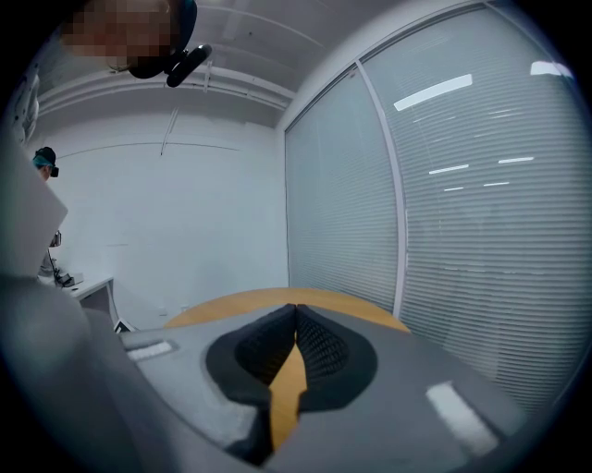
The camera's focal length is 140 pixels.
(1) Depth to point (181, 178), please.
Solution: roughly 1.17 meters
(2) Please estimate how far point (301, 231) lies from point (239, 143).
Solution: roughly 1.38 meters
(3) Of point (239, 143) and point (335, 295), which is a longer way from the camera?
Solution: point (239, 143)
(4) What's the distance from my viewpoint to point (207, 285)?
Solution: roughly 1.29 meters
